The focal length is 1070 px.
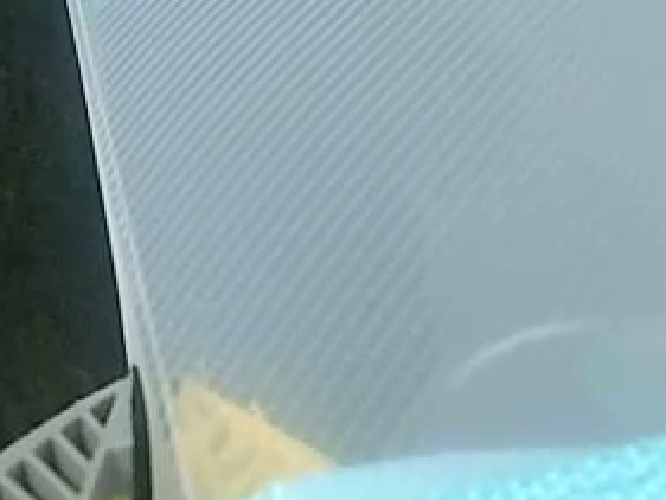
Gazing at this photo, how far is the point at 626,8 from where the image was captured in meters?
0.255

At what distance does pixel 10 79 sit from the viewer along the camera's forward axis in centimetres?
29.9

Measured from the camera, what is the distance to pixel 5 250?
290 mm

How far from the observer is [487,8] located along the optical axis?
10.22 inches

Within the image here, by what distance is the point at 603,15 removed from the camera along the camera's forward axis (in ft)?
0.836

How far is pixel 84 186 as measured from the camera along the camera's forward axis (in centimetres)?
29.3

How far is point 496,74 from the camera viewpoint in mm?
245

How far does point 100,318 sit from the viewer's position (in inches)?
11.35

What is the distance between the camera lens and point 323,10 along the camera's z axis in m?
0.260

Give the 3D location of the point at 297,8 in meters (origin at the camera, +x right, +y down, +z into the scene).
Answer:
(-0.009, -0.059, 0.261)
